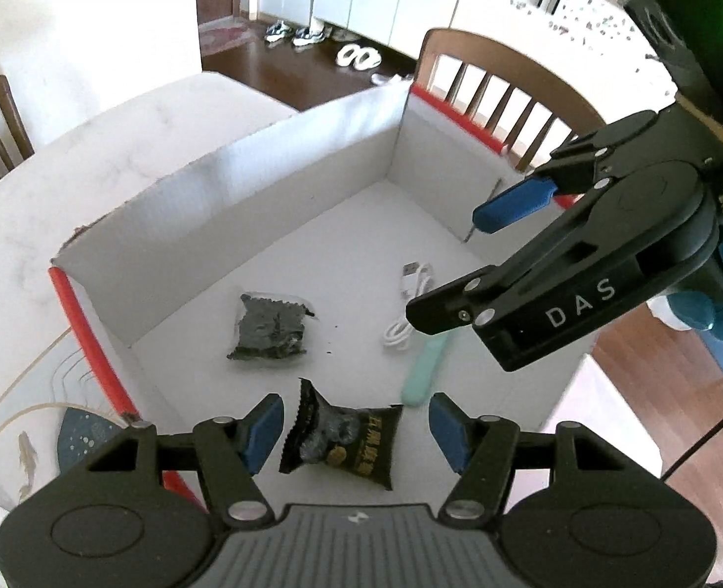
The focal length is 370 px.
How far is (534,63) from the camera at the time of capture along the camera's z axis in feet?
1.835

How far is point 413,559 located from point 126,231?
19.4 cm

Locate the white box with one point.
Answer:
(311, 167)

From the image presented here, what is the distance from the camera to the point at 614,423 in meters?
0.257

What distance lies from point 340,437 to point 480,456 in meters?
0.132

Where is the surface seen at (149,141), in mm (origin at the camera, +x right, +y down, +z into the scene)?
(-232, -171, 333)

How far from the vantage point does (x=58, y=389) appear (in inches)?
7.88

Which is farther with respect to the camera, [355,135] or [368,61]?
[368,61]

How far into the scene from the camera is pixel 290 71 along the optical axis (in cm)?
178.3

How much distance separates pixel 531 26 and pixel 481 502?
180.7cm

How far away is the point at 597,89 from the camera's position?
116.2 cm

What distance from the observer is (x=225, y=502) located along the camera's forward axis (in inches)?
2.30

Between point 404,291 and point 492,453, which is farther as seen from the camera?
point 404,291

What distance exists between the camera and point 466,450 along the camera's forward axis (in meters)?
0.089

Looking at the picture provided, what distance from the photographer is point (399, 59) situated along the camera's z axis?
1.846m

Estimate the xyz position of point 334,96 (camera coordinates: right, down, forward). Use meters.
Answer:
(-0.136, -1.009, 1.688)

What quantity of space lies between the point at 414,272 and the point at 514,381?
112mm
